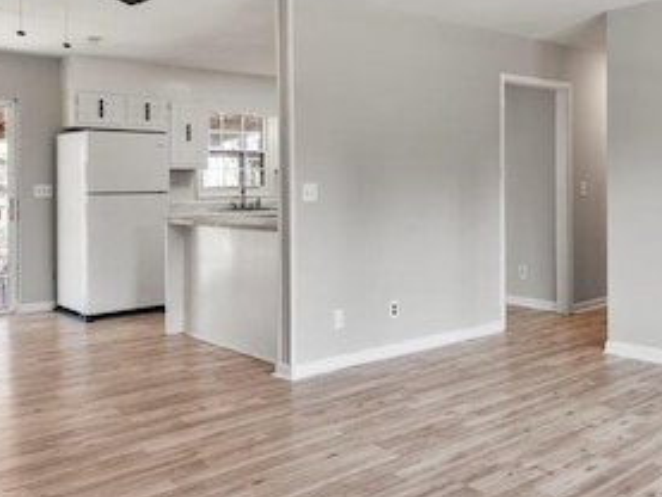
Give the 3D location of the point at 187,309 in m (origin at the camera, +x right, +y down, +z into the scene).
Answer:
(-1.19, 0.50, 6.05)

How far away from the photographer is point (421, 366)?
4806 millimetres

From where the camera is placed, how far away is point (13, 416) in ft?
13.1

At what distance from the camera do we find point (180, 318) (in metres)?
6.09

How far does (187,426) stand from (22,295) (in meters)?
4.12

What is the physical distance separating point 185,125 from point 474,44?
3.36 metres

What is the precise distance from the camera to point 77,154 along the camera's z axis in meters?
6.74

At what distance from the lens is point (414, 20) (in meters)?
5.10

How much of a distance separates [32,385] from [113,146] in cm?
290

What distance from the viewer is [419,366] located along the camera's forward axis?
481 centimetres

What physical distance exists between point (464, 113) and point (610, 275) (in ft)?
5.41

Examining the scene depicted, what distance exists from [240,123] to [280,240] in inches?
150

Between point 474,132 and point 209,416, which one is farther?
point 474,132

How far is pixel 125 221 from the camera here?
689 centimetres

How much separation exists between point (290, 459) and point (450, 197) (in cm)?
278

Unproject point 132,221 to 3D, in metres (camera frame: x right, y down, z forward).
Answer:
(-1.91, -0.28, 6.94)

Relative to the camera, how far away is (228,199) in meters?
7.97

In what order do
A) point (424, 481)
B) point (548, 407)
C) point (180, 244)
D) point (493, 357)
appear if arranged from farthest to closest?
point (180, 244), point (493, 357), point (548, 407), point (424, 481)

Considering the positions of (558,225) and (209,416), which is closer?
(209,416)

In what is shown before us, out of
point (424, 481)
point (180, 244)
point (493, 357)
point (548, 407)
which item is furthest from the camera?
point (180, 244)

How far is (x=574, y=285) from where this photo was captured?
21.6 ft

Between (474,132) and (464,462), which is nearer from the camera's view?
(464,462)

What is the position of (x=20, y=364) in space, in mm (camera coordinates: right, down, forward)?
(-2177, 805, 5138)
